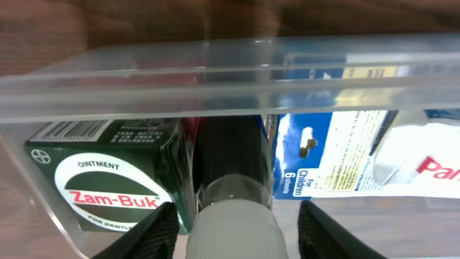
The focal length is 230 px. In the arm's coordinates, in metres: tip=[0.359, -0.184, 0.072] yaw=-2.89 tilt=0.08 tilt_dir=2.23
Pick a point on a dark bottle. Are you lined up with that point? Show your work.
Dark bottle: at (230, 162)
Where the gripper would land: (227, 120)
Offset right in the picture ≈ 0.000 m
Offset up in the picture ≈ 0.023 m (measured in the arm's xy plane; from this camera angle, the point appears below the landing spot)
Picture right, in the arm's axes = (cos(yaw), sin(yaw)) = (cos(-2.89), sin(-2.89)) = (-0.969, -0.249)
Picture up, in the arm's axes = (-sin(yaw), cos(yaw)) = (0.249, -0.969)
Move = offset right · picture right + offset up · picture up = 0.000 · (-0.969, -0.249) + 0.023 · (0.249, -0.969) = (0.006, -0.022) m
Target = tip + move = (0.359, -0.184) + (0.006, -0.022) = (0.365, -0.206) m
Distance to move = √(0.006² + (-0.022)²) = 0.023 m
Lined up (within 0.02 m)? 0.023 ≥ 0.02, so no
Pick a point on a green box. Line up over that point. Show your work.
Green box: at (108, 188)
Where the gripper would land: (227, 120)
Offset right in the picture ≈ -0.053 m
Offset up in the picture ≈ 0.003 m
Picture right, in the arm's axes = (cos(yaw), sin(yaw)) = (cos(-2.89), sin(-2.89)) = (-0.969, -0.249)
Picture up, in the arm's axes = (-sin(yaw), cos(yaw)) = (0.249, -0.969)
Move = offset right · picture right + offset up · picture up = -0.053 · (-0.969, -0.249) + 0.003 · (0.249, -0.969) = (0.052, 0.010) m
Target = tip + move = (0.359, -0.184) + (0.052, 0.010) = (0.411, -0.174) m
Distance to move = √(0.052² + 0.010²) = 0.053 m
Lined up to begin with (within 0.02 m)? 0.053 ≥ 0.02, so no
